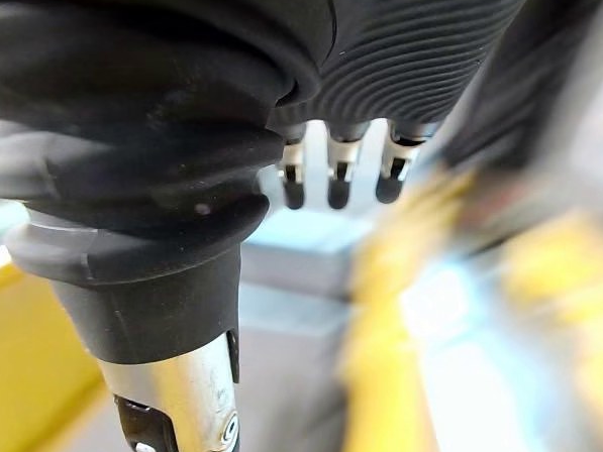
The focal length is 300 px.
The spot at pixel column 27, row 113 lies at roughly 4.9 centimetres from the camera.
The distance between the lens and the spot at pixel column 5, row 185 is 5.0 centimetres.
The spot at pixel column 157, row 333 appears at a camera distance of 7.5 centimetres.
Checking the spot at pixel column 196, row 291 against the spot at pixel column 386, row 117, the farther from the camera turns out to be the spot at pixel column 386, row 117.
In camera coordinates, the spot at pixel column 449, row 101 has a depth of 9.5 centimetres.
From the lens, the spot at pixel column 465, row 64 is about 7.7 centimetres away.
